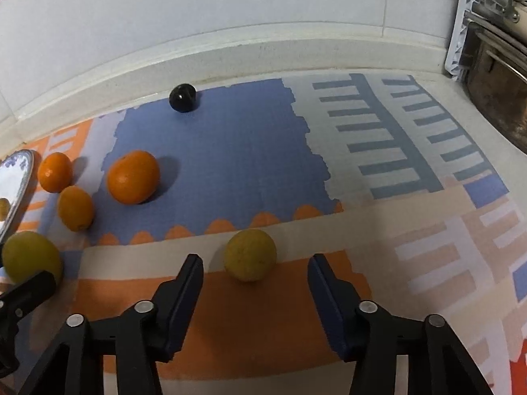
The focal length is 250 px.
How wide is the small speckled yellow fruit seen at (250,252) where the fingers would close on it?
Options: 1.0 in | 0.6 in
1.0 in
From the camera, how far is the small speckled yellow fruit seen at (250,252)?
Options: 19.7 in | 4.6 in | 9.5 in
4.6 in
